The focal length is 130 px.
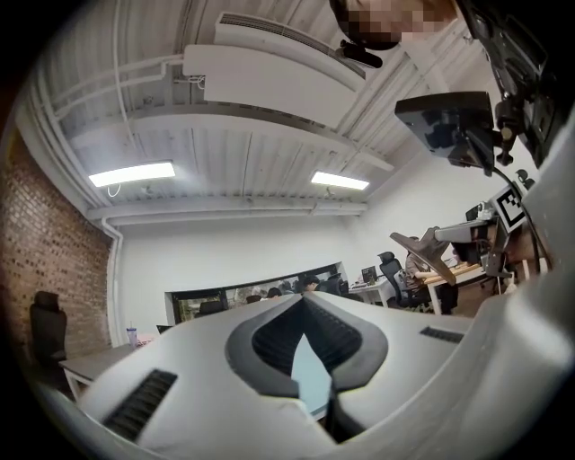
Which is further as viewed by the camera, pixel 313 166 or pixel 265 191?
pixel 265 191

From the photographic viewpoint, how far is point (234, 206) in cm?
193.7

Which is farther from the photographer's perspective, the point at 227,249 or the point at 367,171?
the point at 367,171

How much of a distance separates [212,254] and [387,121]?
3727mm

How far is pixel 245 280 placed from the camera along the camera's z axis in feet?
7.178

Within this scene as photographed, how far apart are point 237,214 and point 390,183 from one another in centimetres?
326.4

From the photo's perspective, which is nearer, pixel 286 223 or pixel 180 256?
pixel 180 256

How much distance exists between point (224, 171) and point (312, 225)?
2199mm

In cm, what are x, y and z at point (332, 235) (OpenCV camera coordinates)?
(99.6, 21.3, 331.9)

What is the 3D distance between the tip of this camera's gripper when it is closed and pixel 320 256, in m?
2.956

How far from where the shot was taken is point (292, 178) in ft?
8.071

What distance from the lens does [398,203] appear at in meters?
2.513

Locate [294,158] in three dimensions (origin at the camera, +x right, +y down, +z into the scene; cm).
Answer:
(1.6, -111.6, 204.9)

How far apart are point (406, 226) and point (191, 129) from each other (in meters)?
3.962

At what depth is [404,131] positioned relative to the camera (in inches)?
70.27

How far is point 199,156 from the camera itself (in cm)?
152.0

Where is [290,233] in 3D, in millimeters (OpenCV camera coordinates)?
(-55, 125, 2918)

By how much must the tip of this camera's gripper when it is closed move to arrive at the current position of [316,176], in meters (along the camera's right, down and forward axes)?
(0.301, -0.727, 1.600)

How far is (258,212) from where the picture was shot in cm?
227.7

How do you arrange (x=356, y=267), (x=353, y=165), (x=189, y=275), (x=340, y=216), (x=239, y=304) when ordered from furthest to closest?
1. (x=340, y=216)
2. (x=356, y=267)
3. (x=353, y=165)
4. (x=239, y=304)
5. (x=189, y=275)

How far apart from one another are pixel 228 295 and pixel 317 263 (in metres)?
1.875

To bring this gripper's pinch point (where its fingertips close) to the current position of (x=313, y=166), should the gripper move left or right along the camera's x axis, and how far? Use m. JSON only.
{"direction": "right", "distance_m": 0.350}

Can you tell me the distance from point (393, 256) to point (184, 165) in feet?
11.156

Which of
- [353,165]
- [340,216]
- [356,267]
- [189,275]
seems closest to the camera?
[189,275]

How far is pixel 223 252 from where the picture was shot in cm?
223.7

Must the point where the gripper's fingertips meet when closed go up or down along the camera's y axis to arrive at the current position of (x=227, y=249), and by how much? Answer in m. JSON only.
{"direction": "down", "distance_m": 0.344}

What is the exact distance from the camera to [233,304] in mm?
2117
